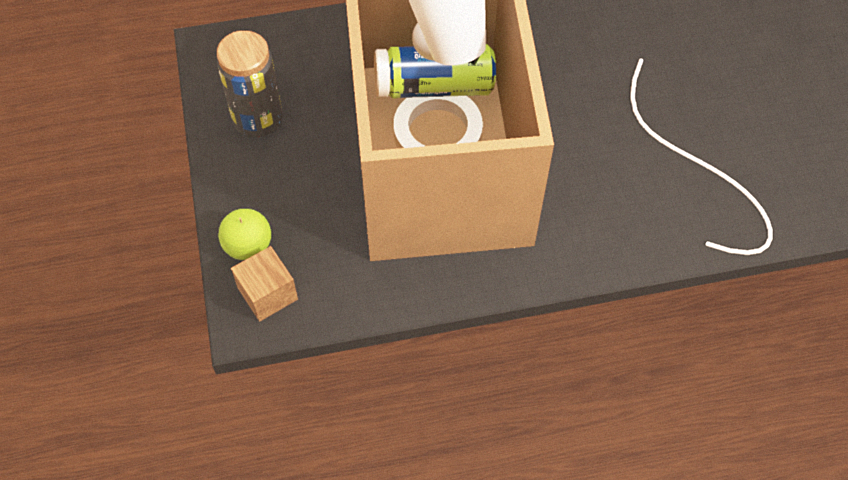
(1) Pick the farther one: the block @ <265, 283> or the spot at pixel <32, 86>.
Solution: The spot at pixel <32, 86>
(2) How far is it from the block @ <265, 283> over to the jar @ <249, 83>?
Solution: 0.24 m
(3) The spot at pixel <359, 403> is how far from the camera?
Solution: 2.16 m
